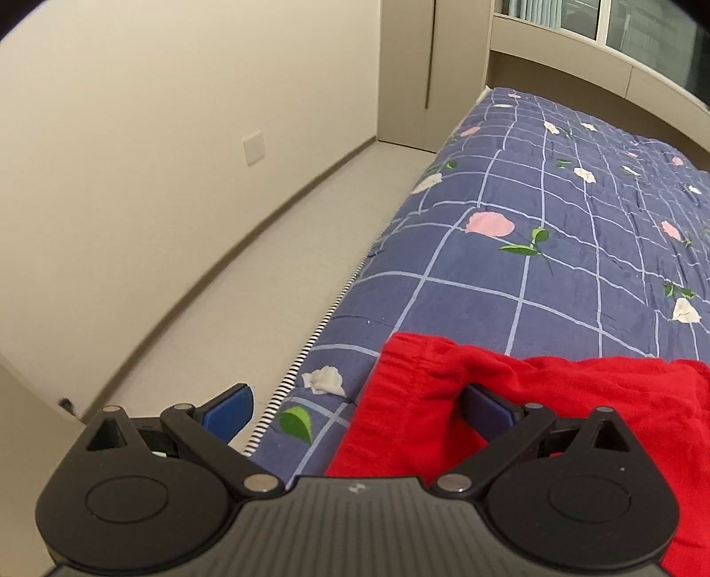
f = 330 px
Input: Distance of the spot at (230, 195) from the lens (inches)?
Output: I'd estimate 36 inches.
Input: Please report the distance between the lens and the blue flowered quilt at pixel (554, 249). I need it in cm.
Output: 24 centimetres from the camera.
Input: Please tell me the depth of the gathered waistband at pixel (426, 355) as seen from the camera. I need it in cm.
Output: I'd estimate 14 centimetres.
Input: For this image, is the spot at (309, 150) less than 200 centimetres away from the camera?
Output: Yes.
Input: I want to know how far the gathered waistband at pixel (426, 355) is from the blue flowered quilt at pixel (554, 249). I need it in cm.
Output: 19 centimetres or so.
